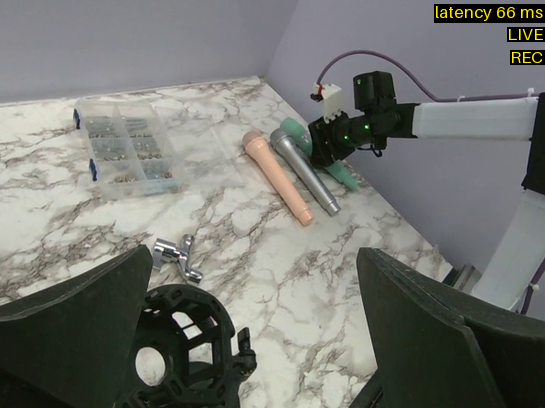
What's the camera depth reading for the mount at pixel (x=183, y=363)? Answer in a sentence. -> The distance from the camera to the mount at pixel (x=183, y=363) is 28.8 centimeters.
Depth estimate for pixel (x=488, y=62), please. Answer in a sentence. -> The depth of pixel (x=488, y=62) is 69.8 centimeters.
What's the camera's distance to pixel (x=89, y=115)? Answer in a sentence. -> From the lens, pixel (x=89, y=115) is about 61.2 centimeters away.
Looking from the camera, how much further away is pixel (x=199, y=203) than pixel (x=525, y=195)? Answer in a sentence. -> The camera's distance to pixel (x=199, y=203) is greater than its distance to pixel (x=525, y=195) by 16.2 centimeters.
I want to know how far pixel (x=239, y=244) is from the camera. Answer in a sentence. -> Looking through the camera, pixel (x=239, y=244) is about 60.9 centimeters away.
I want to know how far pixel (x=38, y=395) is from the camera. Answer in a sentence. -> Pixel (x=38, y=395) has a depth from the camera of 7.6 centimeters.
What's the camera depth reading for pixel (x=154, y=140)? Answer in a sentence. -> The camera is separated from pixel (x=154, y=140) by 67.7 centimeters.
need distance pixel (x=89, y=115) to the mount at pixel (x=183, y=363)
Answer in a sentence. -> The actual distance between pixel (x=89, y=115) and the mount at pixel (x=183, y=363) is close to 49.4 centimeters.
